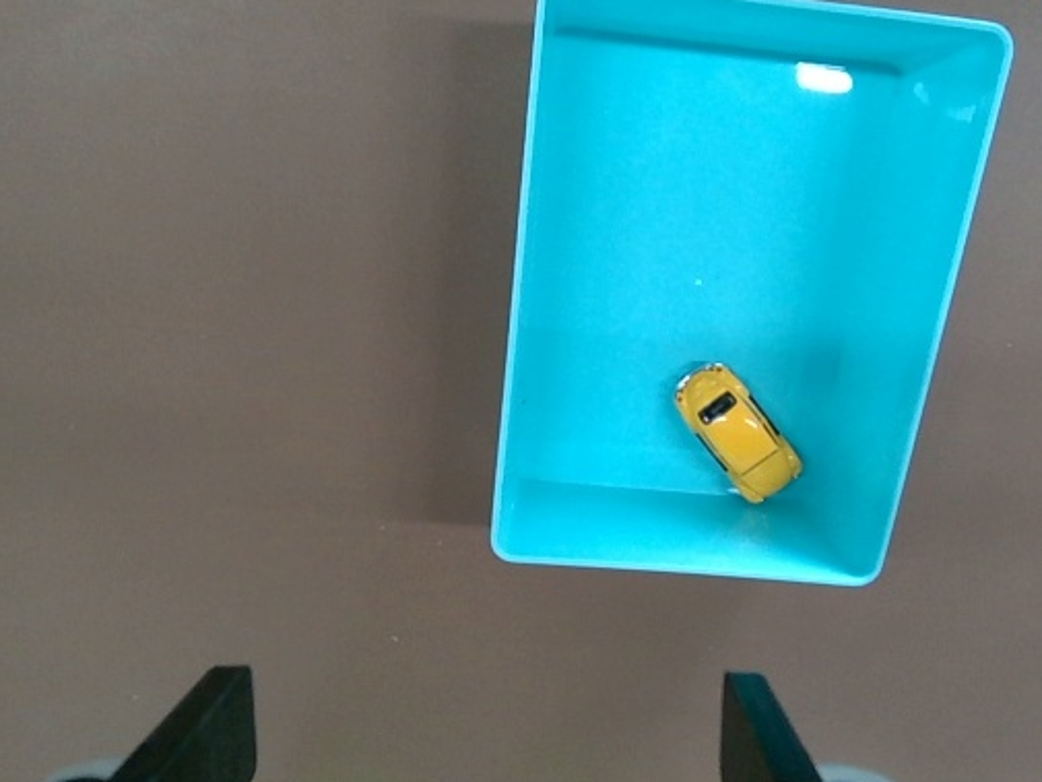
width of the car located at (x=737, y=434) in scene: 4.5 centimeters
